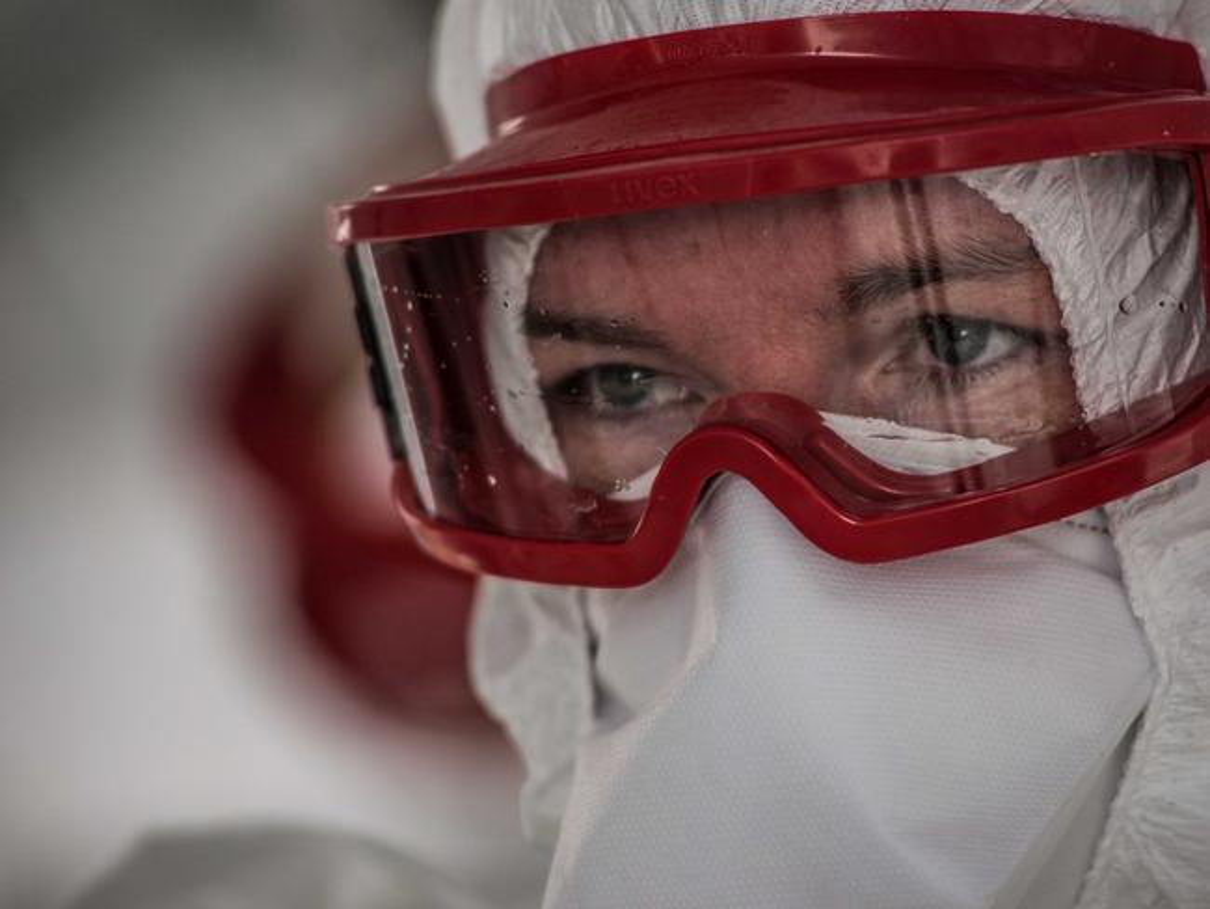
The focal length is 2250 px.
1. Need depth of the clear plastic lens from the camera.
From where the picture was taken, the clear plastic lens is about 40.9 centimeters away.
